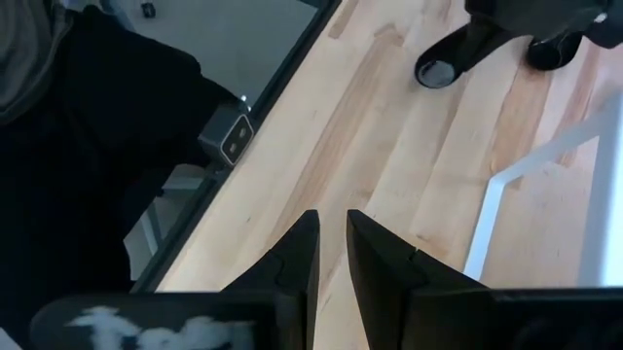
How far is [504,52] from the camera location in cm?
38.1

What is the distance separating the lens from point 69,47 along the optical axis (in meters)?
0.586

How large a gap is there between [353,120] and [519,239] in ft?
0.667

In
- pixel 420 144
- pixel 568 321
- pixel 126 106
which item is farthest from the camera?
pixel 126 106

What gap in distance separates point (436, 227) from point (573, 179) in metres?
0.157

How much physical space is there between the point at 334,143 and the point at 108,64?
0.499m

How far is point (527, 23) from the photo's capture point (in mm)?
231

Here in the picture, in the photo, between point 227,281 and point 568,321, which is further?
point 227,281

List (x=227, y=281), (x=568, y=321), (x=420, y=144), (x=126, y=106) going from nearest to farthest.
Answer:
(x=568, y=321), (x=227, y=281), (x=420, y=144), (x=126, y=106)

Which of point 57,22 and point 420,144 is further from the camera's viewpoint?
point 57,22

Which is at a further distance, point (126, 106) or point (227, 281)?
point (126, 106)

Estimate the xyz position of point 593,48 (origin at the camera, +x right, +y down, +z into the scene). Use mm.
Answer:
(344, -151, 382)

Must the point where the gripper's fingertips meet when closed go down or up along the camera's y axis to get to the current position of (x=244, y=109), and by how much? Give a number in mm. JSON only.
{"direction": "up", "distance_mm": 80}

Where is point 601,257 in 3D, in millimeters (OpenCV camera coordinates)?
(141, 41, 153)

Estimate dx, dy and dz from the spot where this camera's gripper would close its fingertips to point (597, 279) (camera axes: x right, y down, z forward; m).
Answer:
(0.126, 0.032, 0.040)

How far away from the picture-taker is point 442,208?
0.317m

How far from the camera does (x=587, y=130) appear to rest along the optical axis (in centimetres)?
20.6

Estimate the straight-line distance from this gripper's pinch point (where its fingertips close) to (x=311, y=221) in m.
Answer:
0.018

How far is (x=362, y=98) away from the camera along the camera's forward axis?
361 mm

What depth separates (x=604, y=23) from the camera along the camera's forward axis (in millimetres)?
251

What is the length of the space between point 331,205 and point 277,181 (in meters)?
0.060

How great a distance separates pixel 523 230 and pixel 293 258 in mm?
322

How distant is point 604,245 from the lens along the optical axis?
15.4 cm

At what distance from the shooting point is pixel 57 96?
0.552 meters

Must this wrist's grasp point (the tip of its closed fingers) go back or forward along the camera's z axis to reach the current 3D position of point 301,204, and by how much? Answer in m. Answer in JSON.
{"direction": "forward", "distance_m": 0.211}

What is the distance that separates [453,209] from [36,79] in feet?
2.157

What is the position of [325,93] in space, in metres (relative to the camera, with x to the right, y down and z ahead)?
(0.018, -0.090, 0.364)
